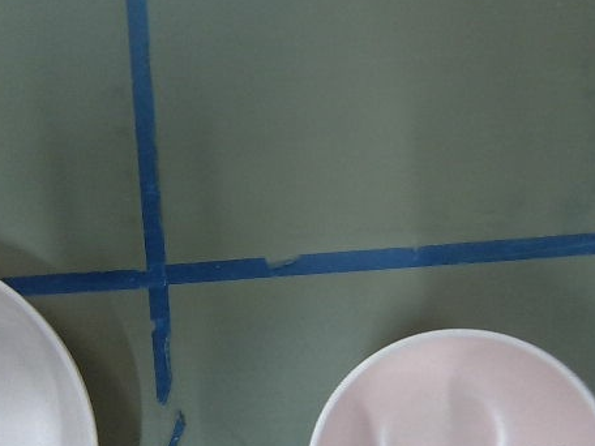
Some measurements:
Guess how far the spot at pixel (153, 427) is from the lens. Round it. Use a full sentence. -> The distance from the camera to the spot at pixel (153, 427) comes out to 29 cm.
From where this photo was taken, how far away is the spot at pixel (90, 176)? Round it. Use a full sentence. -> From where the picture was taken, the spot at pixel (90, 176) is about 30 cm away.
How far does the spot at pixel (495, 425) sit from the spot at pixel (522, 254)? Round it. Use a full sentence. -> A string stretched from the spot at pixel (522, 254) to the spot at pixel (495, 425) would measure 8 cm.
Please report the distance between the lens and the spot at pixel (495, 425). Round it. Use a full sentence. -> The photo places the spot at pixel (495, 425) at a depth of 28 cm.
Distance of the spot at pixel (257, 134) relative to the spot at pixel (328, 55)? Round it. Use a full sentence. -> The distance separating the spot at pixel (328, 55) and the spot at pixel (257, 134) is roughly 5 cm.
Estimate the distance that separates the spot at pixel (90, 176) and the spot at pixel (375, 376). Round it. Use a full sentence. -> Between the spot at pixel (90, 176) and the spot at pixel (375, 376), the distance is 17 cm.
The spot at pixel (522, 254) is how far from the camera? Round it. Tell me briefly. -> The spot at pixel (522, 254) sits 27 cm from the camera.
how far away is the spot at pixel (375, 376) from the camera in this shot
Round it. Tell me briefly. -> The depth of the spot at pixel (375, 376) is 27 cm.
